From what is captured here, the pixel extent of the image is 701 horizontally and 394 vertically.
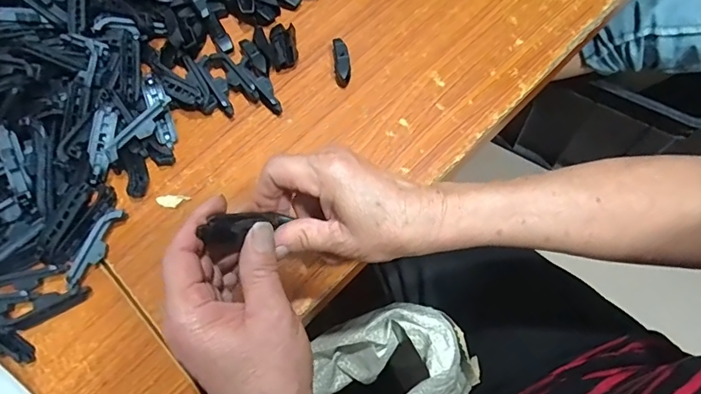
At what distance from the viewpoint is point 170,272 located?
0.259 m

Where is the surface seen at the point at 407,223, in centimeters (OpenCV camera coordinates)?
(3.6, 1.7, 29.2)

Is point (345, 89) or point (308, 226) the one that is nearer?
point (308, 226)

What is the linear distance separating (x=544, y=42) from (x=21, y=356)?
0.538 m

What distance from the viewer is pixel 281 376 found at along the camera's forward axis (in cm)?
24.7

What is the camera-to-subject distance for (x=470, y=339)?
0.452 metres

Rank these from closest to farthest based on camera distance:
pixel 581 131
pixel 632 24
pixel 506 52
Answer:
pixel 506 52 → pixel 632 24 → pixel 581 131

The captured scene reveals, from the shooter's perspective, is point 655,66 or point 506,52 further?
point 655,66

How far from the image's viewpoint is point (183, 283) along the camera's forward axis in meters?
0.257

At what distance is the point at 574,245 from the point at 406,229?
0.114 m

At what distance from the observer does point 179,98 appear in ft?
1.436

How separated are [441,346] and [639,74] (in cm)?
58.1

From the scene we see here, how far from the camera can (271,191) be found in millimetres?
307

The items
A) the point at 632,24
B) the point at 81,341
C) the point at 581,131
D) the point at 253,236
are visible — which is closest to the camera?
the point at 253,236

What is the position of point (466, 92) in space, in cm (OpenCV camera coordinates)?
(11.0, -10.0, 44.0)

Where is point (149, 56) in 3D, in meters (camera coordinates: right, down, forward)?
(-0.204, -0.143, 0.469)

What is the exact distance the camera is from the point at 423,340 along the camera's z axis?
408mm

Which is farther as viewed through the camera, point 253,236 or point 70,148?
point 70,148

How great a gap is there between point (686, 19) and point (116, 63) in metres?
0.712

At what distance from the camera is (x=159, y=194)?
0.422 m

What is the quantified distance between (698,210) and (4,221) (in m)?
0.528

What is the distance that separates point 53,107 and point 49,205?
3.60 inches

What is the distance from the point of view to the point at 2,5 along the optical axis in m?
0.455
